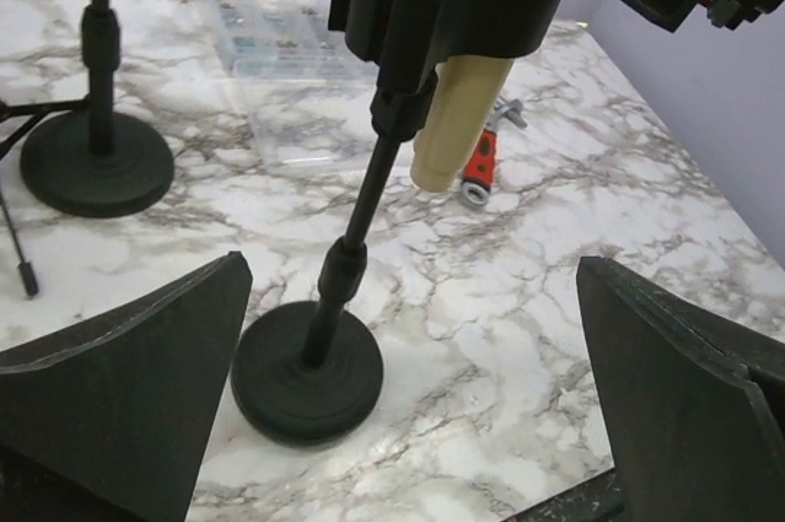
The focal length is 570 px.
Prompt: The beige microphone near (470, 83) is the destination. Which way should the stand near (96, 163) be pushed: left or right?
Response: right

Prompt: Relative to the beige microphone near (470, 83), is the stand near (96, 163) closer to or farther from the camera?
Response: farther

Prompt: Should the stand near (96, 163) go down or up in the frame in order to reach the beige microphone near (470, 83)?
Response: up

